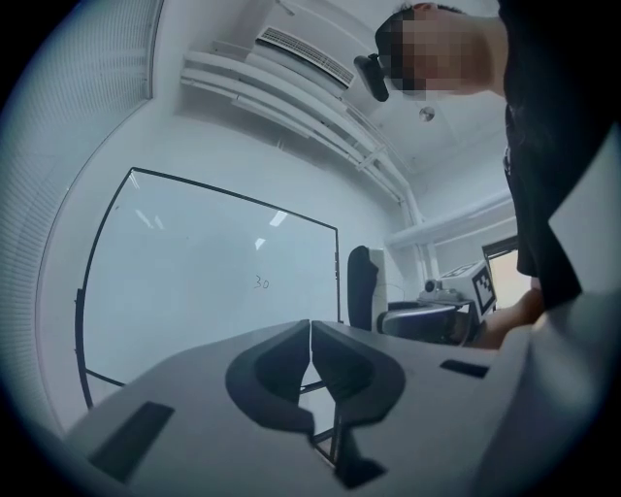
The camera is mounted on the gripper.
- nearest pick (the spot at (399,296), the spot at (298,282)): the spot at (298,282)
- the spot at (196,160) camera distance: 0.9 m
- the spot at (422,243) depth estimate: 1.7 m
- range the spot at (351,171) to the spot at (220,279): 2.2 m
